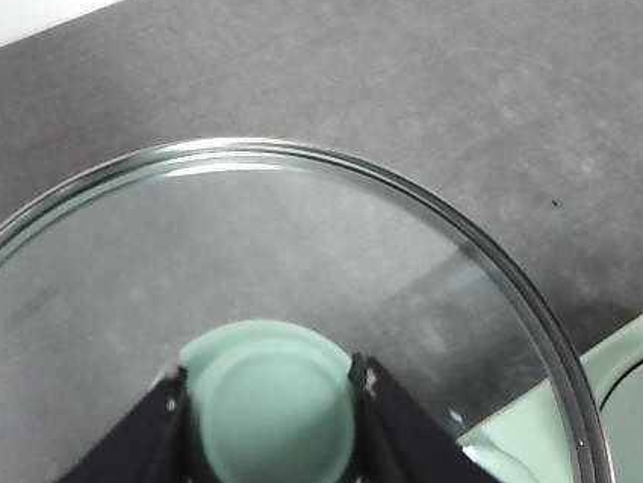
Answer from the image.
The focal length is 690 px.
[request] Next: depth of pixel (50, 246) minus depth of pixel (335, 364). Use centimeters. Leave out the unit.
[reply] 5.1
[request] Give me the range from the camera to pixel (640, 232). Use centimeters. Leave out the unit.
[reply] 46.0
[request] camera to pixel (90, 64) distance pls
Use centimeters. Leave out the unit.
[reply] 46.4
